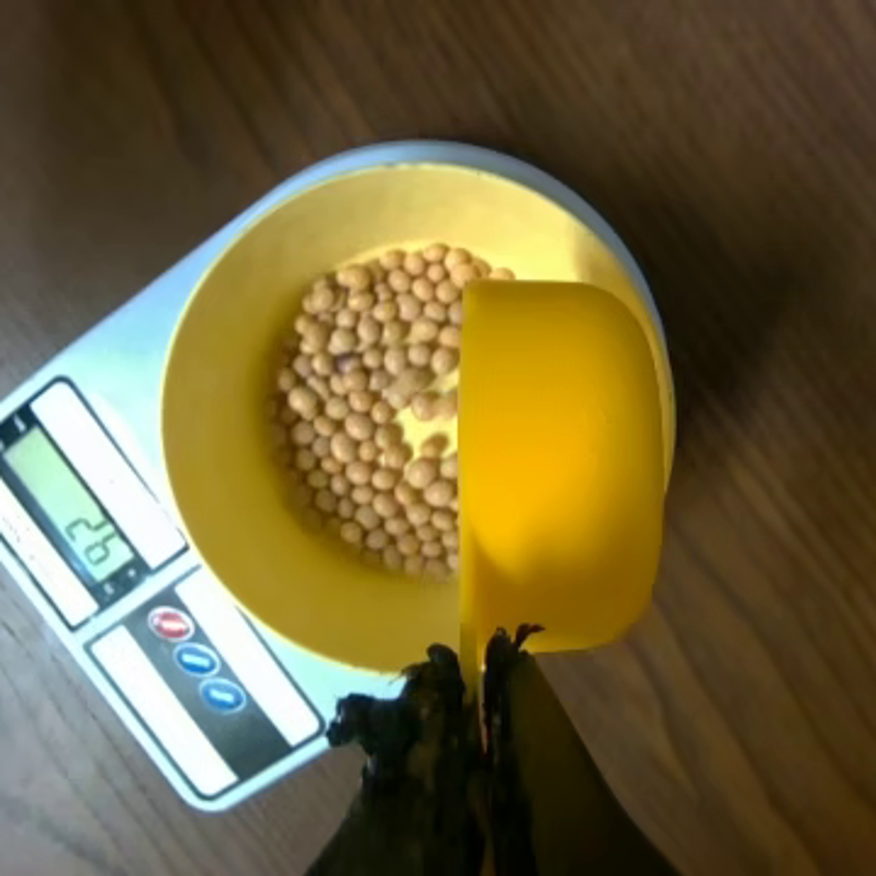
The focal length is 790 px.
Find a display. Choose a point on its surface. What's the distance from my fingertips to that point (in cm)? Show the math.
Where the fingertips would meet: at (448, 723), depth ≈ 9.5 cm
Display: at (76, 514), depth ≈ 25.4 cm
Ahead = object depth − fingertip depth = 25.4 − 9.5 = 15.9 cm
Right of the fingertips ≈ -12.0 cm
Down from the fingertips ≈ -0.9 cm
Straight-line distance = √(ahead² + right² + down²) = √(15.9² + (-12.0)² + (-0.9)²) = 19.9 cm
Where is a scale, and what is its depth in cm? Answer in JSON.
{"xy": [222, 697], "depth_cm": 25.8}
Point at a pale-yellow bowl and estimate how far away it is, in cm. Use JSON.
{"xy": [356, 611], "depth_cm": 20.6}
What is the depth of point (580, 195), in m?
0.257
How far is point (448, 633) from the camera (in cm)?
20.1
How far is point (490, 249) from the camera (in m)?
0.206
